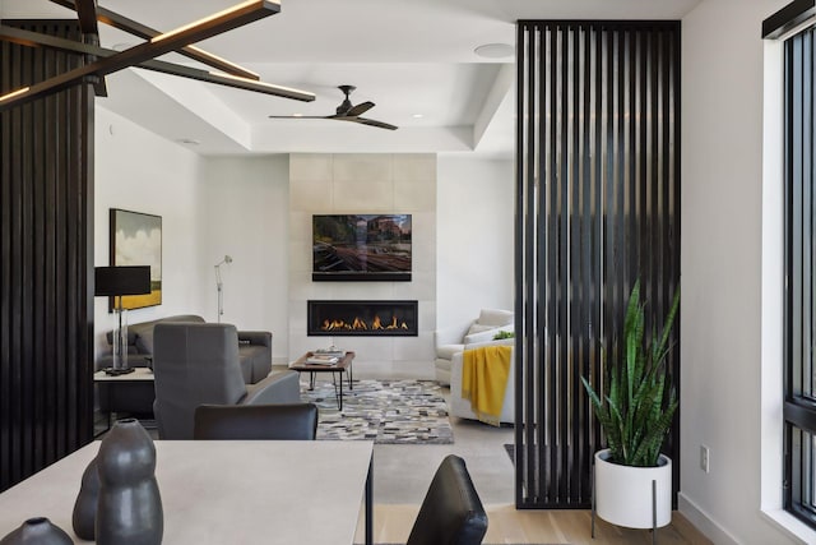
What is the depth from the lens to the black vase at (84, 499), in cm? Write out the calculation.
Edges: (94, 458), (85, 540)
Actual span across the view: about 16.5 cm
Apparent span = sqrt((94 - 85)^2 + (540 - 458)^2) = 82 px
Focal length: about 630 px
Depth = focal length * actual span / apparent span = 630 * 16.5 / 82 = 126.8 cm
